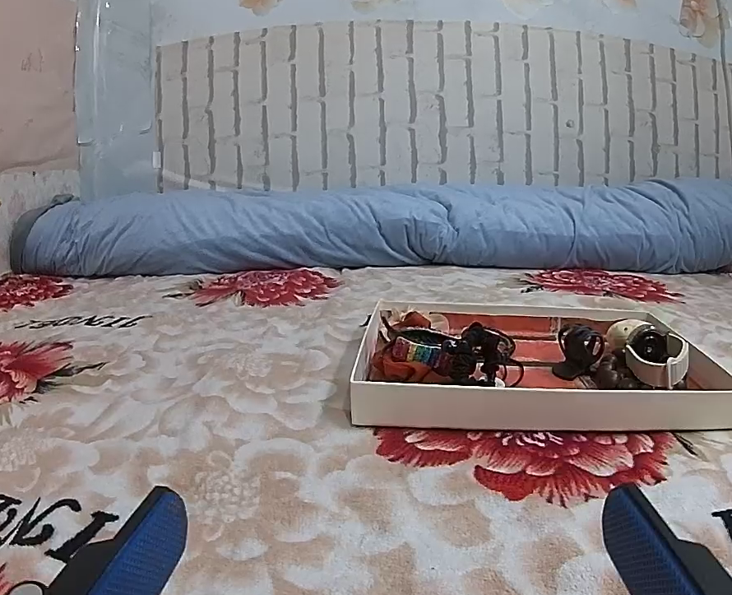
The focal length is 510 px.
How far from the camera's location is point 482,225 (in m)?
0.966

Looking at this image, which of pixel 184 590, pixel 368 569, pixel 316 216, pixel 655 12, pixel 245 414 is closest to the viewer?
pixel 184 590

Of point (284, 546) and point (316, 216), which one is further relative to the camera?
point (316, 216)

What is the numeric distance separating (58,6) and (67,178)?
528 millimetres

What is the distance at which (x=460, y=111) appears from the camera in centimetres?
132.4

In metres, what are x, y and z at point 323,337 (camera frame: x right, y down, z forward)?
(-0.048, 0.045, 0.570)

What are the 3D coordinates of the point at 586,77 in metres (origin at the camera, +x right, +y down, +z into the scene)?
(0.619, -0.648, 1.273)

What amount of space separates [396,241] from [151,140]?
870 mm

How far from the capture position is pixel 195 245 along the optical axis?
3.208ft

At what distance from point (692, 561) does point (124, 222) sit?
1124 millimetres

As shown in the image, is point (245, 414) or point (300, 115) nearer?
point (245, 414)

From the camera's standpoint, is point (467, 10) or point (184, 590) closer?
point (184, 590)

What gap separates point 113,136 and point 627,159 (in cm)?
152.3

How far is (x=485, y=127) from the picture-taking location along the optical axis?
1.329m

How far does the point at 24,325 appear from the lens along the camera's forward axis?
0.675 metres

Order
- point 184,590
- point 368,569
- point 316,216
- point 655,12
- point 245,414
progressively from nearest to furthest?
point 184,590, point 368,569, point 245,414, point 316,216, point 655,12

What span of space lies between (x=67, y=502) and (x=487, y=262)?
84.1cm

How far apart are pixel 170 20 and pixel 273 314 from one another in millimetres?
1158

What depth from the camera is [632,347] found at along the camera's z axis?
42.0 centimetres

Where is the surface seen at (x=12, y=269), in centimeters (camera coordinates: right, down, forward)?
(-85.6, -9.0, 101.7)

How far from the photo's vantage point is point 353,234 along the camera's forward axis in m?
0.973

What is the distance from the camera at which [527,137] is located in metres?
1.328

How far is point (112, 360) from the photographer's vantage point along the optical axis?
506mm
